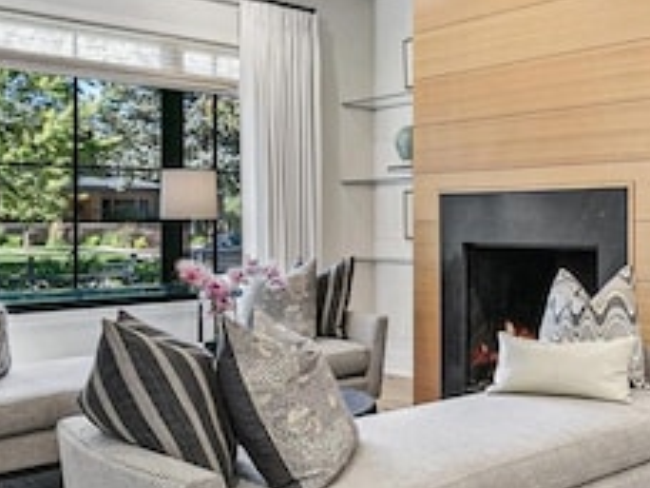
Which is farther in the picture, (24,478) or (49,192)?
(49,192)

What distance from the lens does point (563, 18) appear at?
4257 mm

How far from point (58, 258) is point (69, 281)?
0.15m

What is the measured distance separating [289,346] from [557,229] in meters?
2.33

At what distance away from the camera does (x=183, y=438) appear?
2215 millimetres

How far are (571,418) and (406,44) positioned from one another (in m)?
4.04

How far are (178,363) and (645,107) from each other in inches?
100

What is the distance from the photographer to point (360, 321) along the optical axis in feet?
16.5

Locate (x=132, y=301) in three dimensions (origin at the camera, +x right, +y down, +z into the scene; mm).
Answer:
(-1077, 329, 5690)

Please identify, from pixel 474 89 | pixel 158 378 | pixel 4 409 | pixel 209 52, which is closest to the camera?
pixel 158 378

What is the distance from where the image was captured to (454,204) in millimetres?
4972

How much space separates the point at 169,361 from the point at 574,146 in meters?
2.61

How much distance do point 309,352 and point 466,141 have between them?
2702 millimetres

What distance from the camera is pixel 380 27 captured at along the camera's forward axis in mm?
6652

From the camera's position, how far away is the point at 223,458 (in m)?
2.26

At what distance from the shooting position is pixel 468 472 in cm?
243

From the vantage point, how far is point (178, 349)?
233 centimetres

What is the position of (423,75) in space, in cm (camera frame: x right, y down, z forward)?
(59, -98, 514)

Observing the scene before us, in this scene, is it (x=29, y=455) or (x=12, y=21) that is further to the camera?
(x=12, y=21)

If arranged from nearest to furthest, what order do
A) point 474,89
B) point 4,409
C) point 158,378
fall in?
point 158,378 → point 4,409 → point 474,89

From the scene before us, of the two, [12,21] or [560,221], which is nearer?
[560,221]

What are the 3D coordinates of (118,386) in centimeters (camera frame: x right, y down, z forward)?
(-46, 33, 228)

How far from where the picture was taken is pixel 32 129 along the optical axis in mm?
5467
